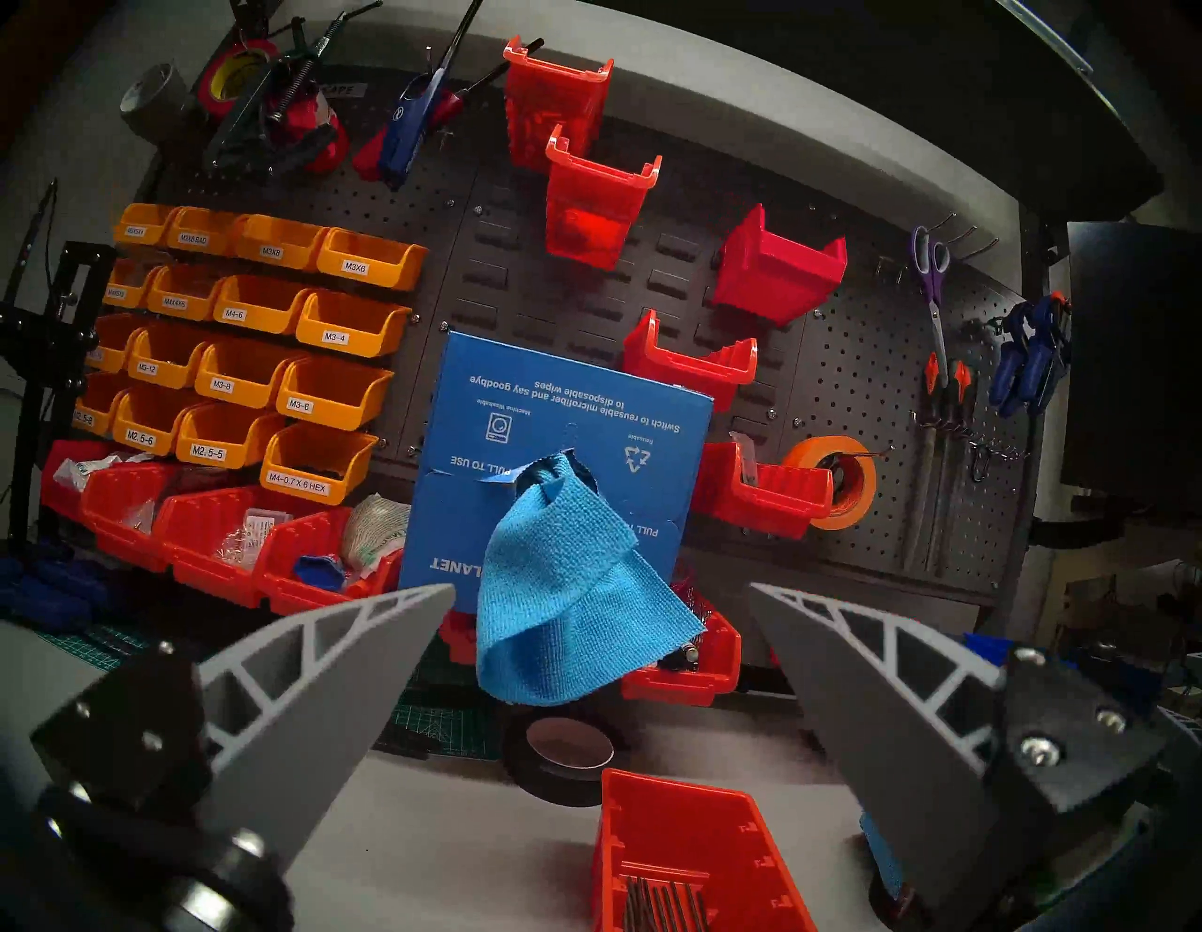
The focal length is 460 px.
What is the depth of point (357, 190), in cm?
51.3
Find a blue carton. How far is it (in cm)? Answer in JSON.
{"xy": [511, 406], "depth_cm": 29.5}
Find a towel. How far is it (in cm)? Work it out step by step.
Position in the image: (565, 577)
Opposite edges: (477, 651), (634, 535)
Size in the image = sqrt((634 - 477)^2 + (651 - 535)^2) = 195 px
Actual size: about 8.4 cm
Distance = focal length * actual size / size in the image = 460 * 8.4 / 195 = 19.8 cm
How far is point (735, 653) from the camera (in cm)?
38.5
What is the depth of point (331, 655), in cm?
6.9
